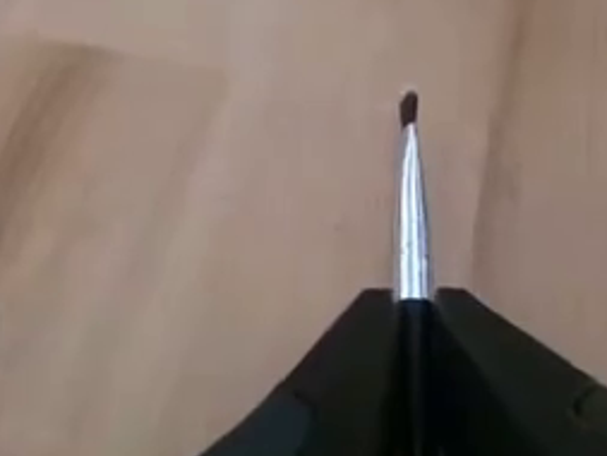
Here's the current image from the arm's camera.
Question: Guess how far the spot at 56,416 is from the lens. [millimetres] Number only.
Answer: 110

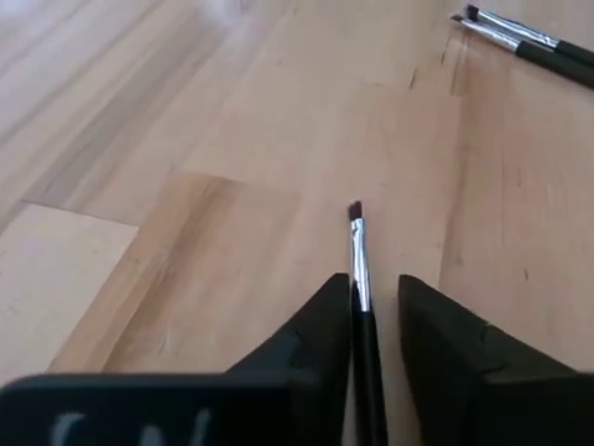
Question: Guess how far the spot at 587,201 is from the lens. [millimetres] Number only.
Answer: 117

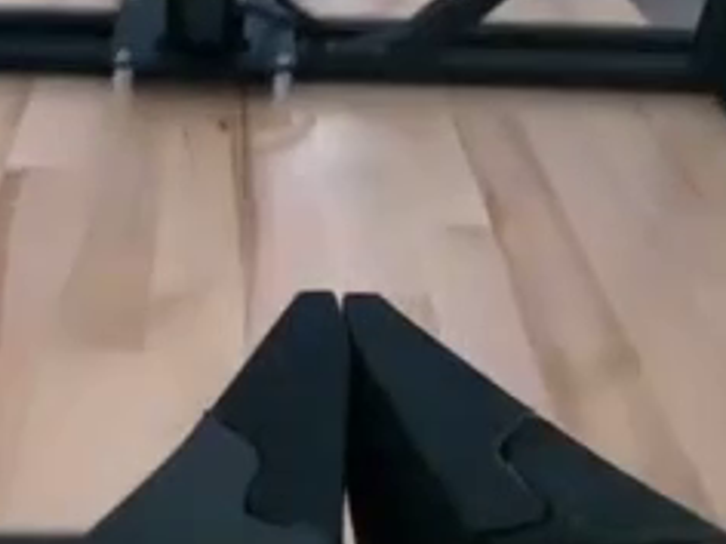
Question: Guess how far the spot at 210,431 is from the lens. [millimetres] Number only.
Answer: 74

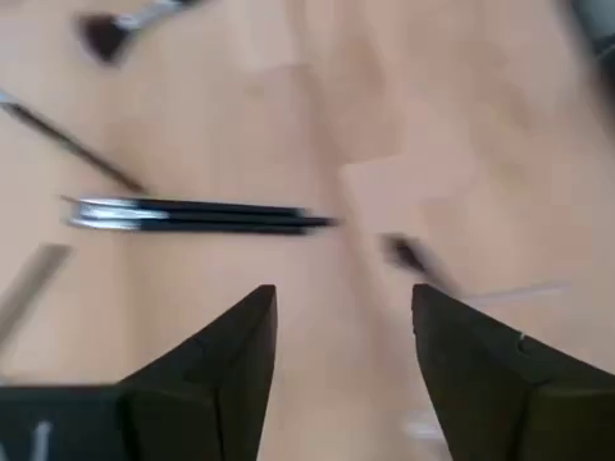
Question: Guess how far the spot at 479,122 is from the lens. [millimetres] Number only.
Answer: 280

